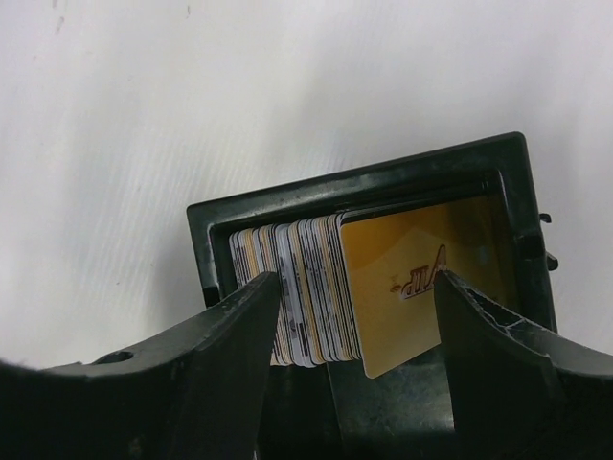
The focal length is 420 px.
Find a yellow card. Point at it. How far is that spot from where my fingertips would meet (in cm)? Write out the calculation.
Where the fingertips would meet: pixel (355, 278), depth ~ 15.0 cm
Yellow card: pixel (405, 244), depth ~ 14.1 cm
Ahead = object depth - fingertip depth = 14.1 - 15.0 = -0.9 cm
Right of the fingertips ~ 1.7 cm
Down from the fingertips ~ -1.2 cm
Straight-line distance = sqrt(ahead**2 + right**2 + down**2) = sqrt((-0.9)**2 + 1.7**2 + (-1.2)**2) = 2.3 cm
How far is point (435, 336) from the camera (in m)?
0.149
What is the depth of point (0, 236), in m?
0.277
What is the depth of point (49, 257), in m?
0.269
